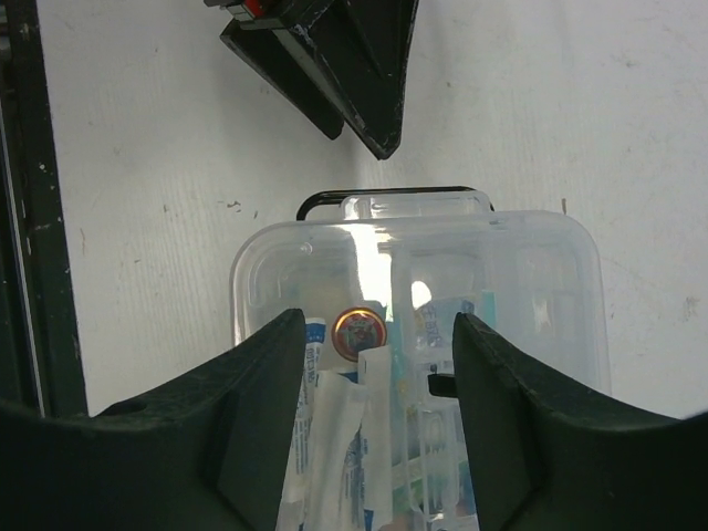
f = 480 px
For this image, is the surface at [302, 456] less than 28 cm away from the camera? Write 1 for yes and 0 for no.

1

Tell me the distance from the viewpoint to the surface at [437, 28]. In centimeters, please. A rough figure will do.

34 cm

Which object has the greater depth, the surface at [628, 253] or the surface at [433, 375]?

The surface at [628, 253]

Which object lies further away from the lens, the surface at [305, 80] or the surface at [184, 224]?

The surface at [184, 224]

How far would I have to move to get from the surface at [628, 253] to the surface at [437, 28] in a straight line (centimeters)? A rough figure will do.

22 cm

Where along the depth axis is the surface at [58, 113], counting from the camera (centimeters)? A rough figure will do.

32 cm

Estimate, in the real 3D scene, the distance from the surface at [305, 80] to the surface at [184, 224]. In centimeters, please. A rough figure will do.

13 cm

